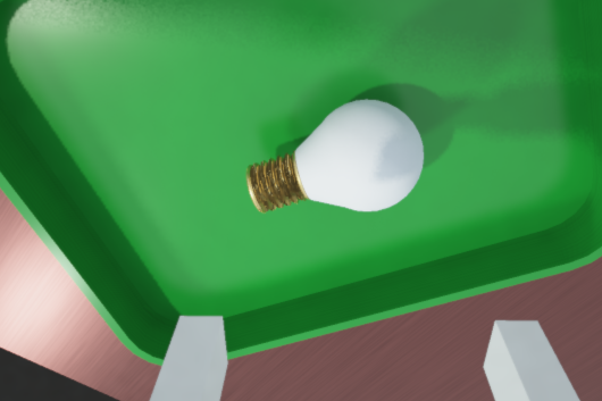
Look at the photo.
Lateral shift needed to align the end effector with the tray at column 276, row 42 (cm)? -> The arm's lateral step to align the jaws with the tray at column 276, row 42 is 3.1 cm to the left.
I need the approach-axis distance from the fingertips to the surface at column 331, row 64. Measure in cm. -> Ignoring sideways offset, the surface at column 331, row 64 is ahead of the fingertips along the gripper's pointing direction by 14.3 cm.
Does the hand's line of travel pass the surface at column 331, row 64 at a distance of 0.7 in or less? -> no
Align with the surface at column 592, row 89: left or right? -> Aligning the TCP with the surface at column 592, row 89 requires a shift to the right.
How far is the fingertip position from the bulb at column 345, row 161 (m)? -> The straight-line distance between the gripper tips and the bulb at column 345, row 161 is 0.094 m.
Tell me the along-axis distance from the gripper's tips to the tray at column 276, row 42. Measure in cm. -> The gripper's remaining advance to be level with the tray at column 276, row 42 is 14.3 cm.
